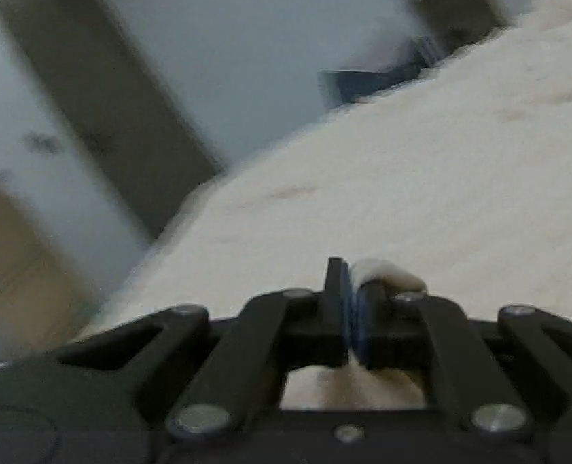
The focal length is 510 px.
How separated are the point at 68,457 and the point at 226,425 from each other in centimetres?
2.0

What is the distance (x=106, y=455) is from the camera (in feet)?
0.17

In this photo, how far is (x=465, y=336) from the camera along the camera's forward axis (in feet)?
0.27

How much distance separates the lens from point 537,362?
0.07 metres

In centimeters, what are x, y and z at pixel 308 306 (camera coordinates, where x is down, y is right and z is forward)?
(1.6, 0.4, 10.5)

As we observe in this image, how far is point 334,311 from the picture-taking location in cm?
10.5

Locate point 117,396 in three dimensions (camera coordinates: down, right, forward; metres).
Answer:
(0.023, -0.023, 0.064)

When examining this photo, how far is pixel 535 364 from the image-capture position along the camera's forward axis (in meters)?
0.07

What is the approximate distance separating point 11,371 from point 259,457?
42 mm

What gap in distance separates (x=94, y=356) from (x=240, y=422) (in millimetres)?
32

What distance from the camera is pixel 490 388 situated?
0.06 meters

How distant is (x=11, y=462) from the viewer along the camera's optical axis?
50mm

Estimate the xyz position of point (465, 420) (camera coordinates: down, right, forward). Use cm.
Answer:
(2.4, 2.1, 5.7)

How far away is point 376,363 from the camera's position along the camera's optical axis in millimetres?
96

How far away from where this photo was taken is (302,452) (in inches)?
2.14
